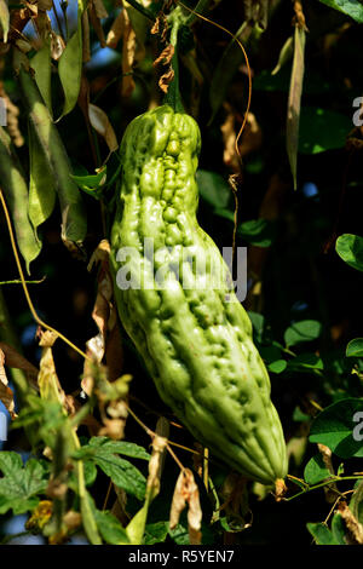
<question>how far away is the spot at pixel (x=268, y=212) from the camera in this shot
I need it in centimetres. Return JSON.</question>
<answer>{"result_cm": 88.7}</answer>
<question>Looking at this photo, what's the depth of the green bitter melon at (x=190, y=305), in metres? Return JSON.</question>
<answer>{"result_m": 0.667}</answer>
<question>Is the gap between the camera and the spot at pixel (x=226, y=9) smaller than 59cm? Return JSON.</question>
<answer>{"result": false}</answer>
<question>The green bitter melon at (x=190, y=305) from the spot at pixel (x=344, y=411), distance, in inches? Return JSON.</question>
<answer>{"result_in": 5.1}</answer>
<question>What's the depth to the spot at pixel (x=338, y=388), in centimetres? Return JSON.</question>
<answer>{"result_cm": 83.9}</answer>
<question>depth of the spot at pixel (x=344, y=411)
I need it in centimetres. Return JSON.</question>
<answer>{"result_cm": 71.8}</answer>
